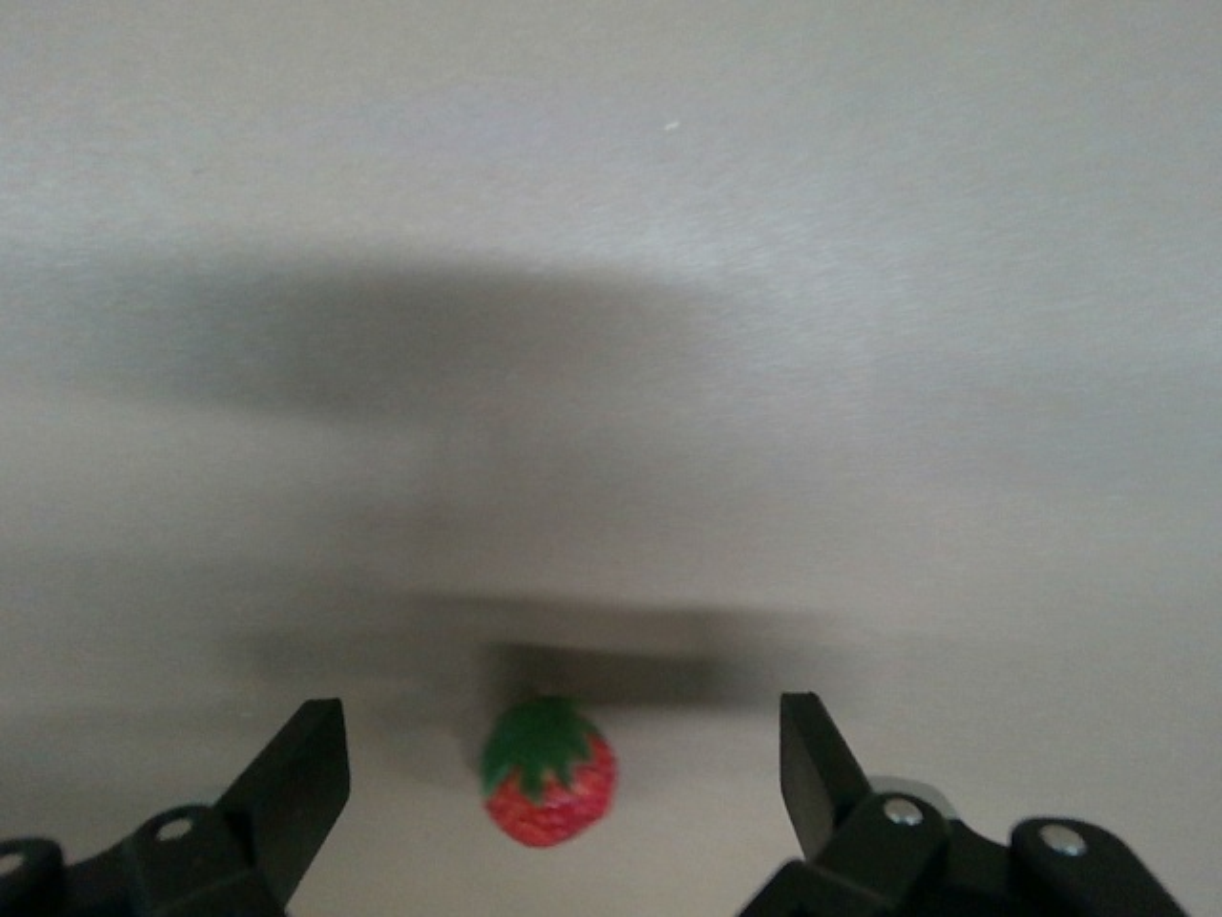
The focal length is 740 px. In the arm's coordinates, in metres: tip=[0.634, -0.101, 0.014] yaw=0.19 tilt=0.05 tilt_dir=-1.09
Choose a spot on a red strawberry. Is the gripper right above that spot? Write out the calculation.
Red strawberry: at (548, 765)
Spot straight below the gripper: (569, 696)
Gap right in the picture ~ -0.004 m
Gap up in the picture ~ -0.011 m
Picture right, in the arm's axes = (cos(yaw), sin(yaw)) = (cos(0.19), sin(0.19)) = (0.982, 0.189)
Picture up, in the arm's axes = (-sin(yaw), cos(yaw)) = (-0.189, 0.982)
Move = gap right * picture right + gap up * picture up = -0.004 * (0.982, 0.189) + (-0.011) * (-0.189, 0.982) = (-0.002, -0.012) m
New position = tip + move = (0.634, -0.101) + (-0.002, -0.012) = (0.632, -0.113) m
Distance to move = sqrt((-0.002)**2 + (-0.012)**2) = 0.012 m
Lined up (within 0.02 m)? 0.012 < 0.02, so yes
